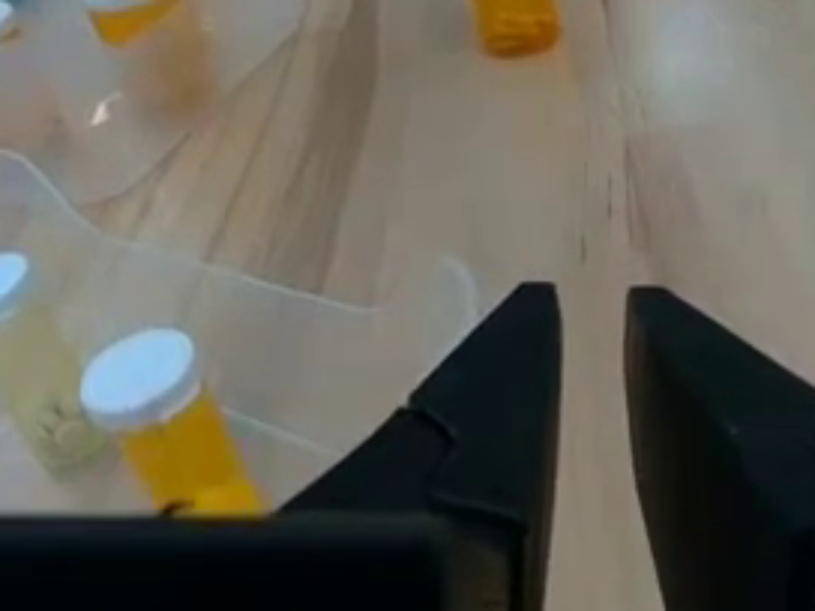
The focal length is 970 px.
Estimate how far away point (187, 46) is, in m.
0.46
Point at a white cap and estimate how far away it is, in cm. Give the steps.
Pixel: (142, 372)
Edge pixels: (82, 380), (199, 380)
Size in the image = 199 - 82 = 117 px
True size ≈ 2.8 cm
Distance = focal length · true size / size in the image = 970 · 2.8 / 117 = 23.2 cm
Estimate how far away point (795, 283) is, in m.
0.30
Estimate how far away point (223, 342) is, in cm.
32.4
